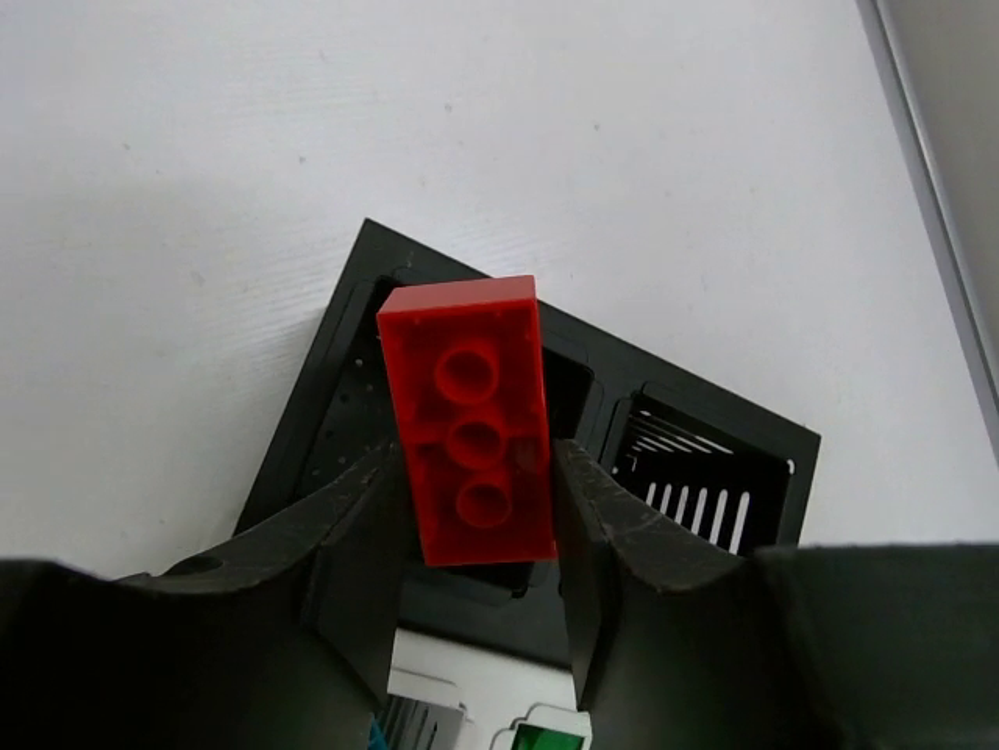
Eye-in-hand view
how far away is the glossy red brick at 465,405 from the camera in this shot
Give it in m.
around 0.13m
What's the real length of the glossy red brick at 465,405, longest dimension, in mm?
around 66mm
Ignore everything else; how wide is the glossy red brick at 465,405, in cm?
around 3cm
